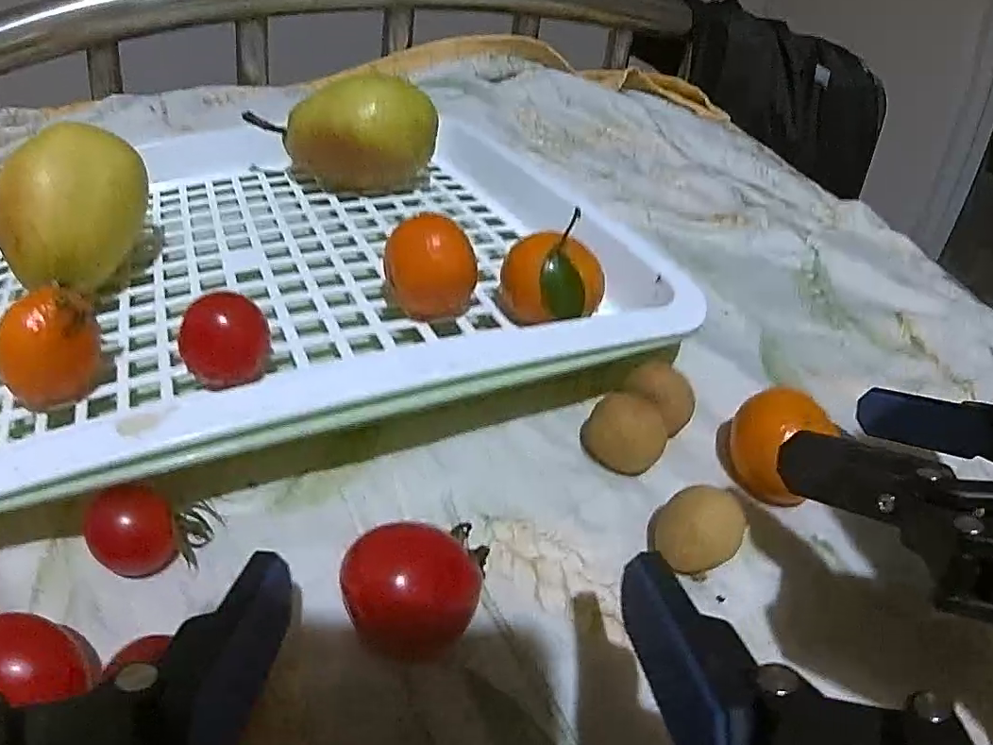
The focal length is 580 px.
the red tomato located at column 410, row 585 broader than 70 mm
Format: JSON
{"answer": false}

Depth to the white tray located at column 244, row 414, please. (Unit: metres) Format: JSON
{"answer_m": 0.136}

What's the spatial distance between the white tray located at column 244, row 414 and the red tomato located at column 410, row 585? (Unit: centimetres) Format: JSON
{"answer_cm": 5.8}

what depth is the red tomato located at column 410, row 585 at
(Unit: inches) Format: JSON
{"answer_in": 4.8}

